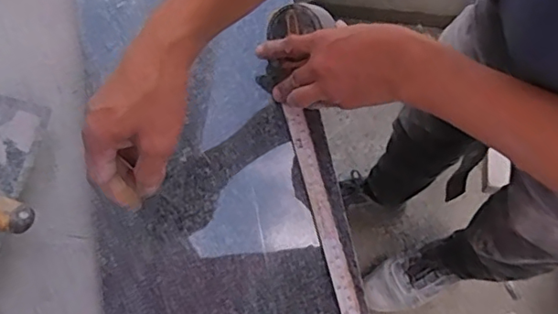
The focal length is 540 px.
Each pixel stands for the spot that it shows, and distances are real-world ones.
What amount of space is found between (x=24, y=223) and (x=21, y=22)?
0.310 metres

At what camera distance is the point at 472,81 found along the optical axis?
43.5 centimetres

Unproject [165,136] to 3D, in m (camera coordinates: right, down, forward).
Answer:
(-0.087, -0.016, 0.410)

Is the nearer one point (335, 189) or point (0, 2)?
point (335, 189)

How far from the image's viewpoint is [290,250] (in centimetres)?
56.2

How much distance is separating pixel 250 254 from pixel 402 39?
10.24 inches

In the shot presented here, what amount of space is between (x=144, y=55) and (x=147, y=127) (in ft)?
0.177

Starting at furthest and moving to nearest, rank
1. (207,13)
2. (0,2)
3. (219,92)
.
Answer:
(0,2) > (219,92) > (207,13)

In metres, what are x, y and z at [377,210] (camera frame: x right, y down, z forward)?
(0.246, 0.131, 1.388)

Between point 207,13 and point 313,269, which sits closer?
point 207,13

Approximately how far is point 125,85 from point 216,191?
0.676 ft

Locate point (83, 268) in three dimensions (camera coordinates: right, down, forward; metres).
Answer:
(-0.211, 0.119, 0.582)

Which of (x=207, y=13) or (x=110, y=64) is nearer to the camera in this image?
(x=207, y=13)

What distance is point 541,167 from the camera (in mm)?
392

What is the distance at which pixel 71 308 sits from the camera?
0.565 metres

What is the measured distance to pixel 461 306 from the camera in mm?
1315

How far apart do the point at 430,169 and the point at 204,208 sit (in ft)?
1.862

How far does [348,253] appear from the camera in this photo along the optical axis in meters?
0.567

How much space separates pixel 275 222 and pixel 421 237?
0.878m

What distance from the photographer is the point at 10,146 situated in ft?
1.751

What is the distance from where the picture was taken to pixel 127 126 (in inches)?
15.94

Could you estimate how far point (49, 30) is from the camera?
67.5 centimetres

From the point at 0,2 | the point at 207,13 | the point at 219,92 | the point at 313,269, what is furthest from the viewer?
the point at 0,2
